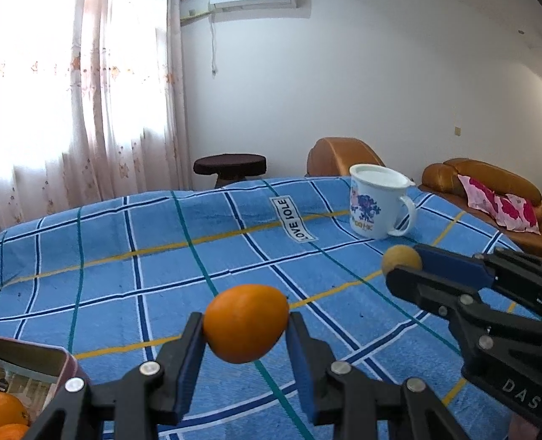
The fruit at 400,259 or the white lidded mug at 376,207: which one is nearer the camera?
The fruit.
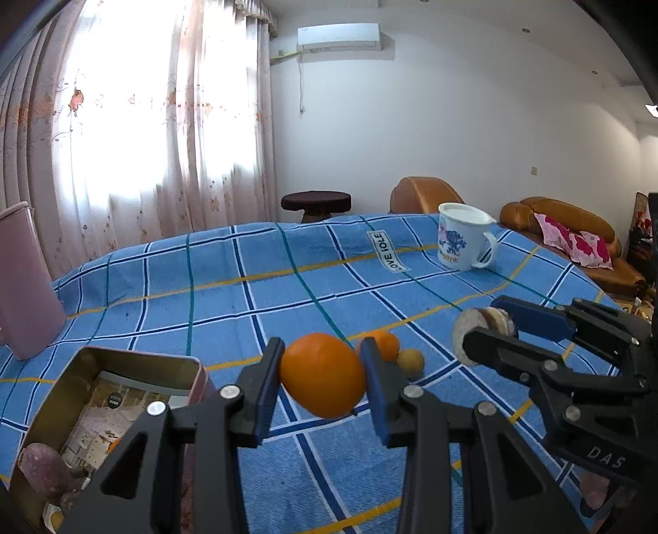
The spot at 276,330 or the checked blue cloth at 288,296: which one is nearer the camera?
The spot at 276,330.
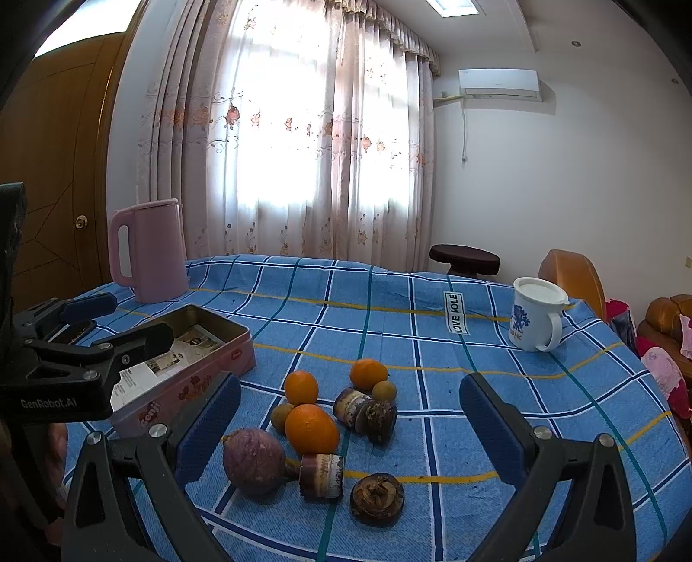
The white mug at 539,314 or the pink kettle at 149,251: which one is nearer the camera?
The white mug.
